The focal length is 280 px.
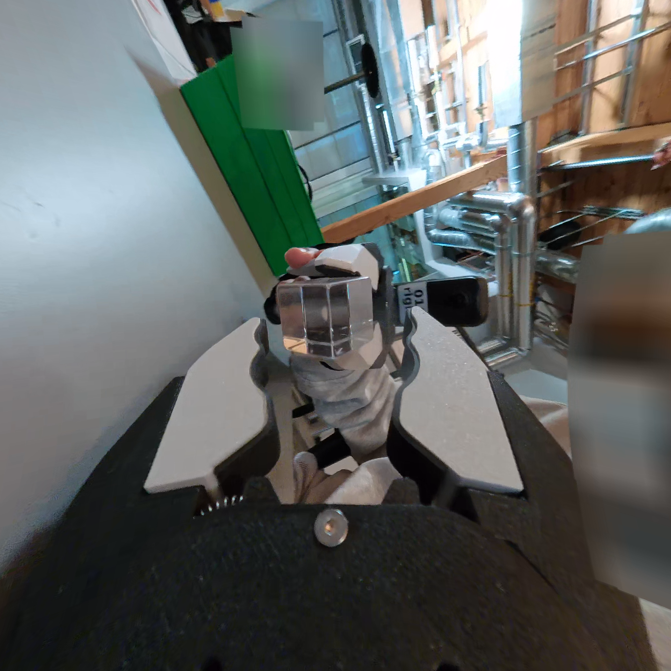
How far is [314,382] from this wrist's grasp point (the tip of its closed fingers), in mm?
196

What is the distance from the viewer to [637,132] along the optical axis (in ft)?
6.694

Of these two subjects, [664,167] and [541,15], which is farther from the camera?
[664,167]

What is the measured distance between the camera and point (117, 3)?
25.0cm

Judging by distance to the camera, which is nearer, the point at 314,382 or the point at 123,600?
the point at 123,600

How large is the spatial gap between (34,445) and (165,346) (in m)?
0.067

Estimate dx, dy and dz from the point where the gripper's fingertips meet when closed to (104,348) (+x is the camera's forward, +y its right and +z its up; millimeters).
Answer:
(-43, -82, -15)

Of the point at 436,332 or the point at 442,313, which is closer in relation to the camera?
the point at 436,332

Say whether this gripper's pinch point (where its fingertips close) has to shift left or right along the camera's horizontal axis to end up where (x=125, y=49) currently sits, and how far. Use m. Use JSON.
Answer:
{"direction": "left", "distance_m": 0.168}

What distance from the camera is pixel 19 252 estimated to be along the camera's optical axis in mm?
85

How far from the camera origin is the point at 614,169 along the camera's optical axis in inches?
95.33

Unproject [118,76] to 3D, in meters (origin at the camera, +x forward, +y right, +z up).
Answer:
(0.197, -0.152, 0.182)

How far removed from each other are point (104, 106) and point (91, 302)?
14.2cm

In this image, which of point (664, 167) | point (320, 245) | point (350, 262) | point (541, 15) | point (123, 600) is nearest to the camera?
point (123, 600)

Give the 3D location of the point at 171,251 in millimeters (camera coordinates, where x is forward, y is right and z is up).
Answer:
(175, -102, 52)

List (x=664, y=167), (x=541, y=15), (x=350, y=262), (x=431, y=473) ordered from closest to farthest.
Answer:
(x=431, y=473) < (x=350, y=262) < (x=541, y=15) < (x=664, y=167)

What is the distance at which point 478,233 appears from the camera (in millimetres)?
3312

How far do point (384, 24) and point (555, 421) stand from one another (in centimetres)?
573.1

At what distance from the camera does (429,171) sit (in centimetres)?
372.3

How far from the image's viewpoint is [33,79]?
117 millimetres

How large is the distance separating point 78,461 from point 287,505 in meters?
0.069

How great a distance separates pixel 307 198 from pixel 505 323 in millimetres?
3276

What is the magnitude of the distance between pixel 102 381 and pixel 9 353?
2.6cm

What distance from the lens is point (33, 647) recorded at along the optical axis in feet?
0.134

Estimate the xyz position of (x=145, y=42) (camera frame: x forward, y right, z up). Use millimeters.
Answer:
(284, -191, 296)

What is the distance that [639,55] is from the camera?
1990 mm

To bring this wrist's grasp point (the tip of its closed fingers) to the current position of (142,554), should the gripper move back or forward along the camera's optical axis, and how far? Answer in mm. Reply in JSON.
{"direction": "back", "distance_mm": 97}
